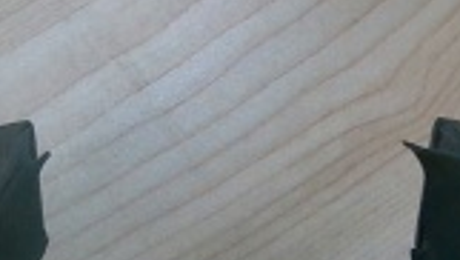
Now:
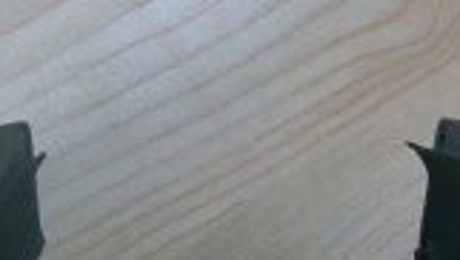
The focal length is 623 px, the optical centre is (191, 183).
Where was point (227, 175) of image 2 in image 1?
[226, 250]
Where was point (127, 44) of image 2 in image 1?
[128, 127]
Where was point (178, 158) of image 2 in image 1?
[180, 236]
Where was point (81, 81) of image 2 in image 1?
[87, 165]
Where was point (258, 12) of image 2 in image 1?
[252, 89]
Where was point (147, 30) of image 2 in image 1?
[147, 112]
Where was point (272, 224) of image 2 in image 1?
out of view
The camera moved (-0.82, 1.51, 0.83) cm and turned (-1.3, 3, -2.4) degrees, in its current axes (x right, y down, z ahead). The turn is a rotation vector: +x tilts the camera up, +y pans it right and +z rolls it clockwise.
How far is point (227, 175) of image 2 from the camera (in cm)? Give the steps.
Match in image 1: (226, 250)
Lens distortion: small
Without the rotation = (226, 250) rotated by (1.3, -3, 2.4) degrees = (191, 236)
Parallax in y = 236 - 175 = 61 px
Pixels from centre = 236 - 183 = 53 px
Depth = (focal length * move down - pixels from centre * move ahead) / parallax = (623 * 1.51 - 53 * 0.83) / 61 = (940.73 - 43.99) / 61 = 896.74 / 61 = 14.7 cm
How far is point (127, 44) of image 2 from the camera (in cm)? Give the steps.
Match in image 1: (128, 127)
Lens distortion: small
Without the rotation = (128, 127) rotated by (1.3, -3, 2.4) degrees = (97, 109)
Parallax in y = 109 - 44 = 65 px
Pixels from centre = 109 - 183 = -74 px
Depth = (focal length * move down - pixels from centre * move ahead) / parallax = (623 * 1.51 - (-74) * 0.83) / 65 = (940.73 - (-61.42)) / 65 = 1002.15 / 65 = 15.4 cm
